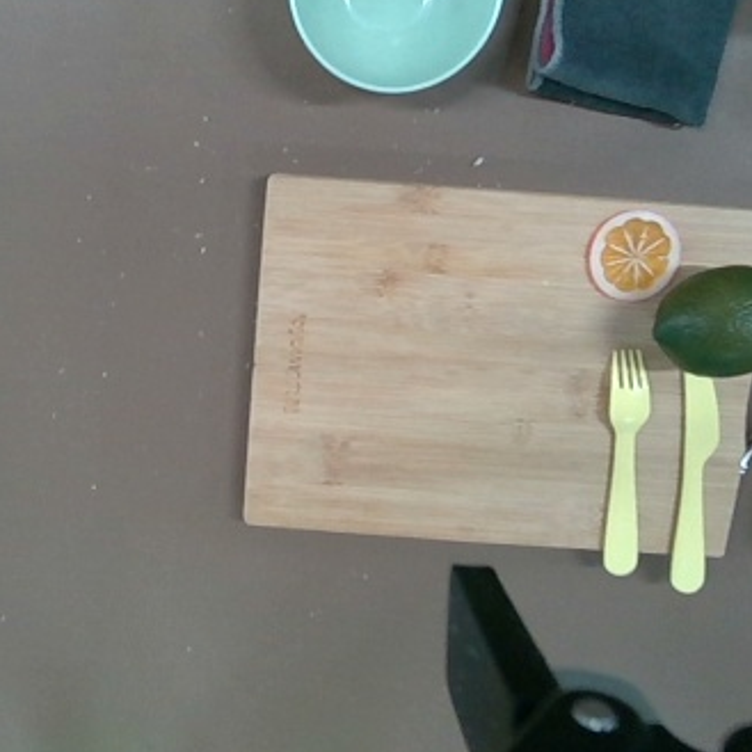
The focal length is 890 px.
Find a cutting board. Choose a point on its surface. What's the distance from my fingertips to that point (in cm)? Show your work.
Where the fingertips would meet: at (196, 586), depth ≈ 16.4 cm
Cutting board: at (435, 328), depth ≈ 57.0 cm
Forward = object depth − fingertip depth = 57.0 − 16.4 = 40.6 cm
Right of the fingertips ≈ 12.7 cm
Down from the fingertips ≈ -1.9 cm
Distance = √(forward² + right² + down²) = √(40.6² + 12.7² + (-1.9)²) = 42.6 cm
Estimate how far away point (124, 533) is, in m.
0.621
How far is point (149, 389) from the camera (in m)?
0.599
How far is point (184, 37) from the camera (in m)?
0.553
